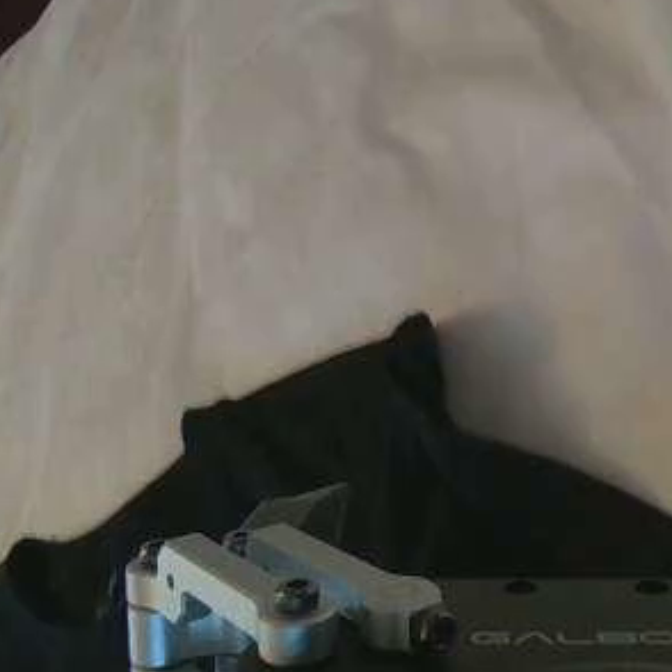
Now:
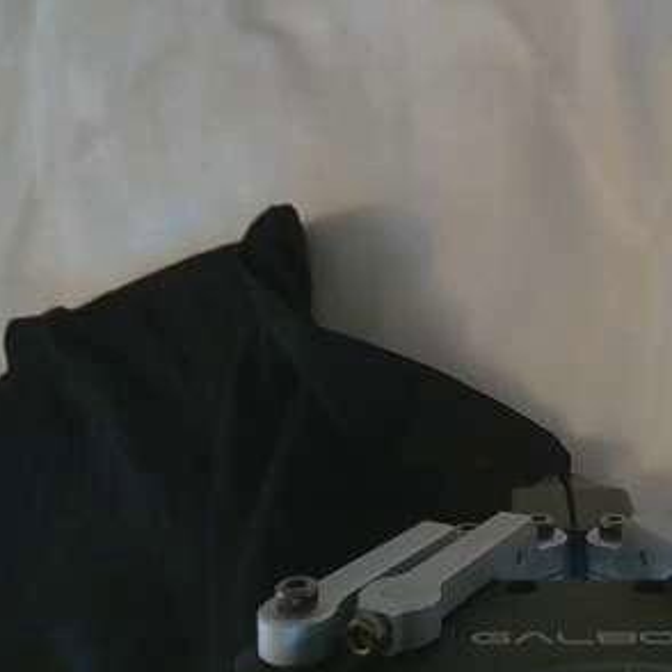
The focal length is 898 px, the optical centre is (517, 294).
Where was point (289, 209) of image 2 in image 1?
[423, 317]
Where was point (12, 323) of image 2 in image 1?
[186, 412]
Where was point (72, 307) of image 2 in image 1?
[237, 397]
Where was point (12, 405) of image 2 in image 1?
[193, 482]
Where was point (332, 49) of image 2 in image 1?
[451, 163]
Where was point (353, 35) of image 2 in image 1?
[469, 151]
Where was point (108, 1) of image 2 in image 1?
[248, 114]
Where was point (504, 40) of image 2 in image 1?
[604, 159]
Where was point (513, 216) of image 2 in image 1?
[620, 321]
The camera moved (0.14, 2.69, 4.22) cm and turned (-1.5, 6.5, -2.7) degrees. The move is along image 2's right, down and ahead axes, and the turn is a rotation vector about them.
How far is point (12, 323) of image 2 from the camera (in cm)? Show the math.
Same point in image 1: (186, 412)
Lens distortion: small
Without the rotation = (186, 412) rotated by (1.5, -6.5, 2.7) degrees = (61, 375)
Disparity in y = 375 - 323 = 52 px
Pixels from centre = 375 - 294 = 81 px
Depth = (focal length · move down - pixels from centre · move ahead) / disparity = (898 · 2.69 - 81 · 4.22) / 52 = (2415.62 - 341.82) / 52 = 2073.8 / 52 = 39.9 cm
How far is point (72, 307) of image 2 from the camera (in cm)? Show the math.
Same point in image 1: (237, 397)
Lens distortion: small
Without the rotation = (237, 397) rotated by (1.5, -6.5, 2.7) degrees = (117, 361)
Disparity in y = 361 - 307 = 54 px
Pixels from centre = 361 - 294 = 67 px
Depth = (focal length · move down - pixels from centre · move ahead) / disparity = (898 · 2.69 - 67 · 4.22) / 54 = (2415.62 - 282.74) / 54 = 2132.88 / 54 = 39.5 cm
